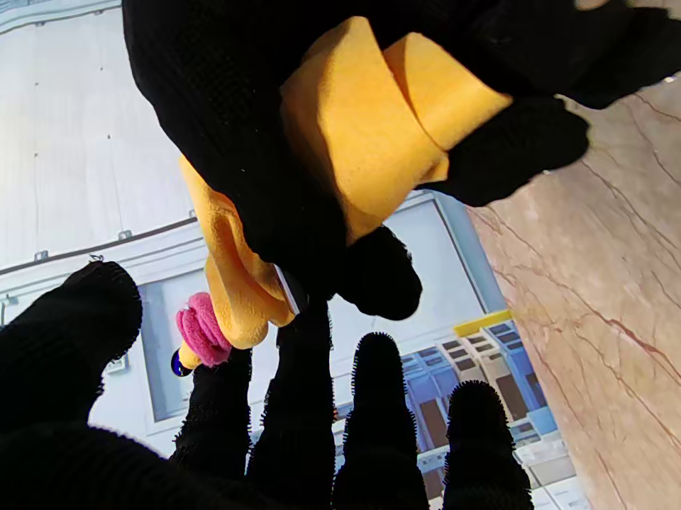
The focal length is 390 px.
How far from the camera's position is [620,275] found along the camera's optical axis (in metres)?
0.283

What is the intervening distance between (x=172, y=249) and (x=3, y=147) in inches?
12.75

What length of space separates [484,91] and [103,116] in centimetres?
63.2

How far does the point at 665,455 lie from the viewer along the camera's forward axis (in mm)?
281

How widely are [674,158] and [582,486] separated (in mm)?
332

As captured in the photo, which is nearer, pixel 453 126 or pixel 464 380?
pixel 453 126

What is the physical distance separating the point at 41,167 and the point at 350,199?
1.976ft

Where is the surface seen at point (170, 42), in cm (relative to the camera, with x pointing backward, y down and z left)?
(-7.2, -4.1, 3.3)

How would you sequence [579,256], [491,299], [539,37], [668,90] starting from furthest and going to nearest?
[491,299] → [579,256] → [668,90] → [539,37]

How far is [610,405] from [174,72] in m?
0.383

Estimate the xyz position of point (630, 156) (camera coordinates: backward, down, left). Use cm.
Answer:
(-25.1, -5.7, -16.9)

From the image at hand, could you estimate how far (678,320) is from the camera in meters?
0.247

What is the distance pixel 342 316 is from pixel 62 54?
0.639 meters

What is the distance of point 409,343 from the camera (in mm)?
444

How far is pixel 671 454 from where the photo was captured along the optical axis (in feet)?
0.904

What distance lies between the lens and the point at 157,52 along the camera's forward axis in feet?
0.238

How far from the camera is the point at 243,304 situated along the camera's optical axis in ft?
0.341

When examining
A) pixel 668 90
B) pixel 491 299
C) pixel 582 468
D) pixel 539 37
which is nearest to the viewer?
pixel 539 37

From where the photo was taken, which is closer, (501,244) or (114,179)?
(501,244)

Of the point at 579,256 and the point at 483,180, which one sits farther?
the point at 579,256

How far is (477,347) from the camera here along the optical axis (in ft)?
1.475

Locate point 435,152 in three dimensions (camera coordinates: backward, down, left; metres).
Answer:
(-0.086, -0.021, -0.020)

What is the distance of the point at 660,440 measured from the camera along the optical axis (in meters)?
0.282
